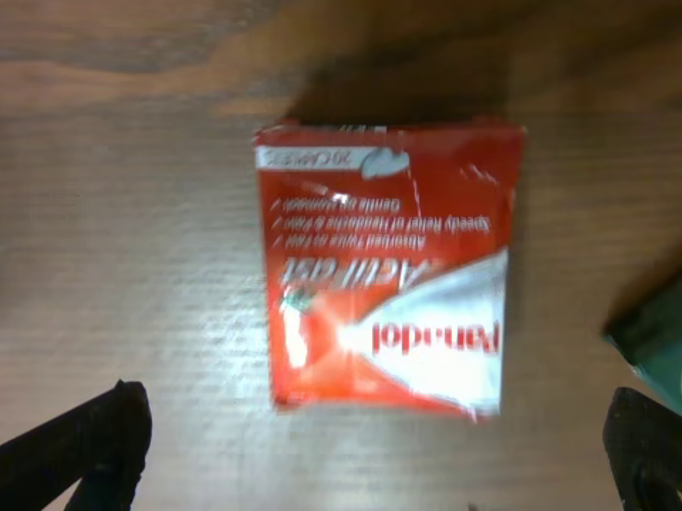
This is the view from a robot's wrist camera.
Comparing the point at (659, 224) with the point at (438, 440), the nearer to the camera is the point at (659, 224).
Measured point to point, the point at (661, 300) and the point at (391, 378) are 9.9 cm apart.
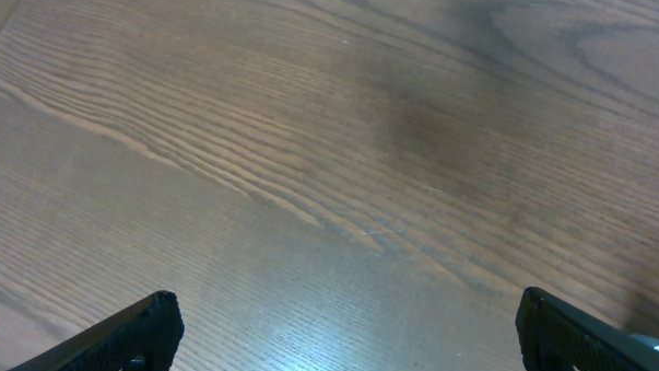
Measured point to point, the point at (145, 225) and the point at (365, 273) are 22.3 cm apart.
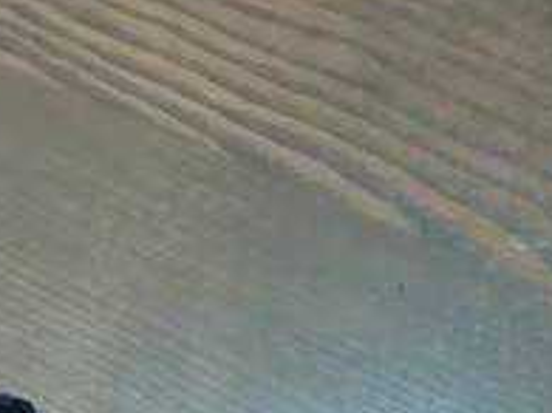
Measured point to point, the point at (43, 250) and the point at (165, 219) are 4.9 cm apart.
